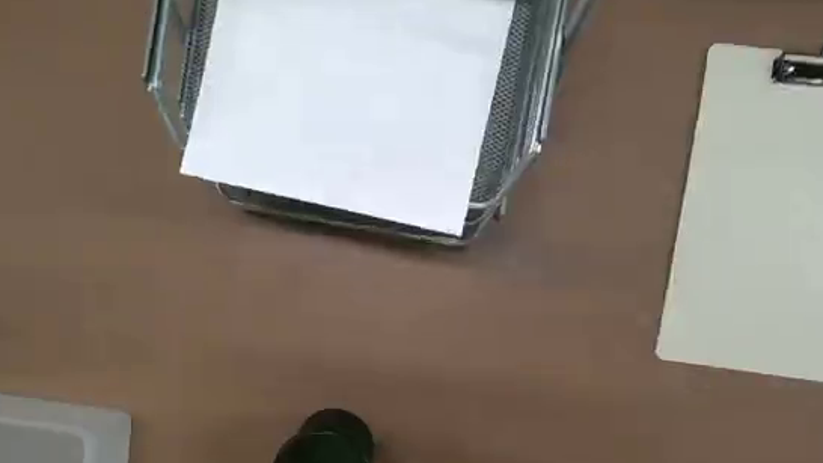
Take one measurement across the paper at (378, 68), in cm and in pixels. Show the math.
Real size ≈ 20.7 cm
Opposite edges: (212, 31), (492, 94)
Size in the image = √((492 − 212)² + (94 − 31)²) = 287 px
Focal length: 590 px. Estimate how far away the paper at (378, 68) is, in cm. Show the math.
Depth = focal length × real size / size in the image = 590 × 20.7 / 287 = 42.6 cm
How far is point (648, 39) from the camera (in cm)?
56.1
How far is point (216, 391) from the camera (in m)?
0.611
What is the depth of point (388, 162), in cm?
42.3
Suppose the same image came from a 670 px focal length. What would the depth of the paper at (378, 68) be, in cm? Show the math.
Depth = focal length × real size / size in the image = 670 × 20.7 / 287 = 48.3 cm
